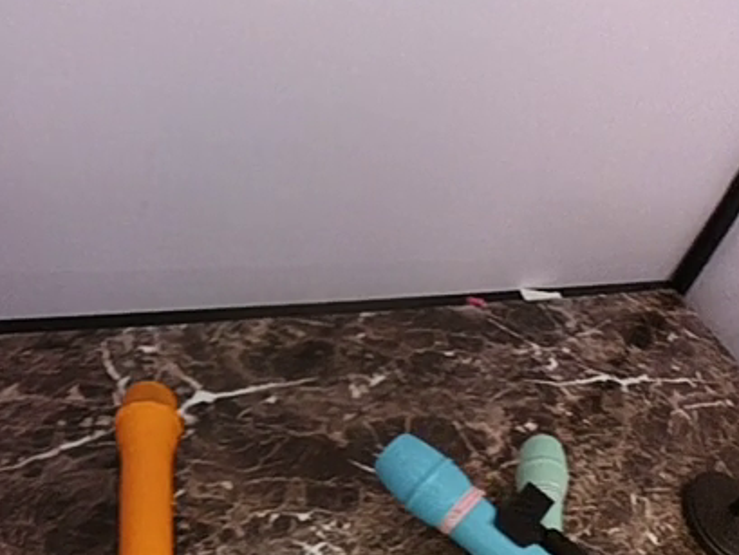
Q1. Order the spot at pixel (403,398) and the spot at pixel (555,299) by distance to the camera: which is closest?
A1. spot at pixel (403,398)

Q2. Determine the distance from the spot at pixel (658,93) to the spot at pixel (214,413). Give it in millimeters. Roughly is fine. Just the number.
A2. 590

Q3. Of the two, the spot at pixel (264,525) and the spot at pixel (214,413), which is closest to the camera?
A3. spot at pixel (264,525)

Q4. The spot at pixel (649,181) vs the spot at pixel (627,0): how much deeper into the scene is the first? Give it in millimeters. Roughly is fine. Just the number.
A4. 209

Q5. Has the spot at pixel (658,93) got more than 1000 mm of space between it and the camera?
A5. no

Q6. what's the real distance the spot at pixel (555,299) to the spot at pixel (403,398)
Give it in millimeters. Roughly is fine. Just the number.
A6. 304

